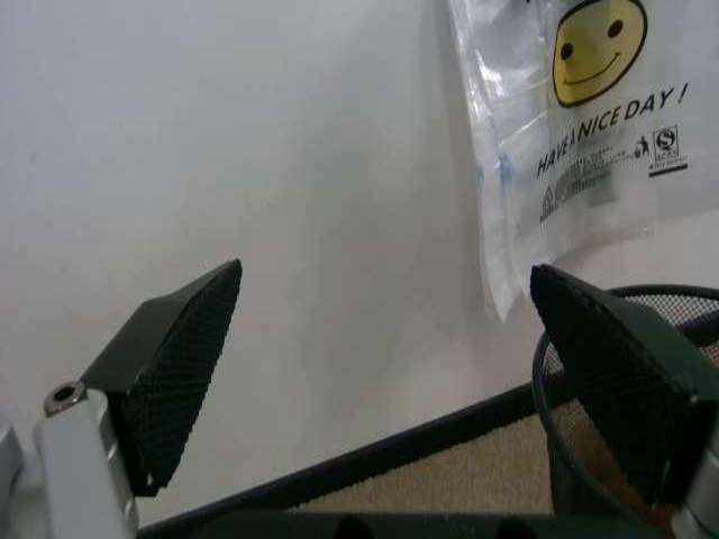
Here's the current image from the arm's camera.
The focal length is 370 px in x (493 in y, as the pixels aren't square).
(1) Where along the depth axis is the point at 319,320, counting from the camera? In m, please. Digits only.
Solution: 0.51
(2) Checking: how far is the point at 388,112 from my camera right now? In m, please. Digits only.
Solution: 0.44
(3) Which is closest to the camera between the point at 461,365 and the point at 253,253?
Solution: point at 253,253
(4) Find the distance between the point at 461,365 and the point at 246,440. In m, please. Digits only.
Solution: 0.34
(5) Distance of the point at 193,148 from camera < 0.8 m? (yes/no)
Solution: Yes.
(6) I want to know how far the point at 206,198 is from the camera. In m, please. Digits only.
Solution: 0.44
